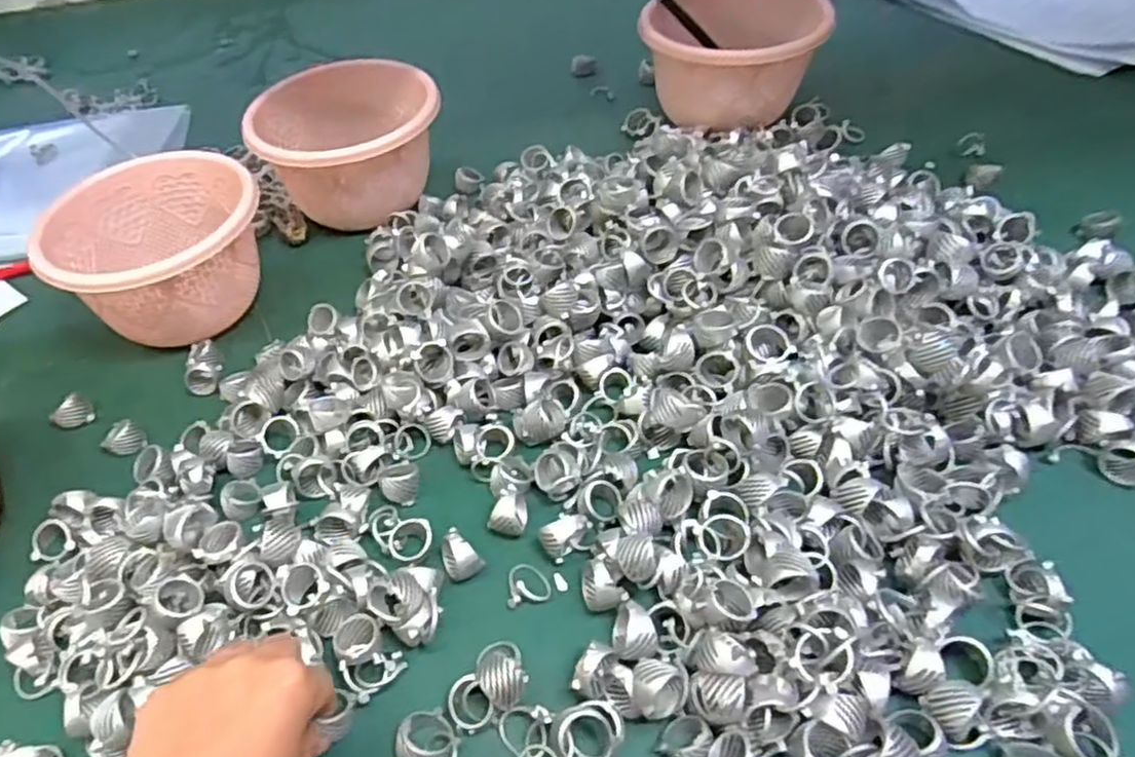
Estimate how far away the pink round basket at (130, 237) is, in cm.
52.1
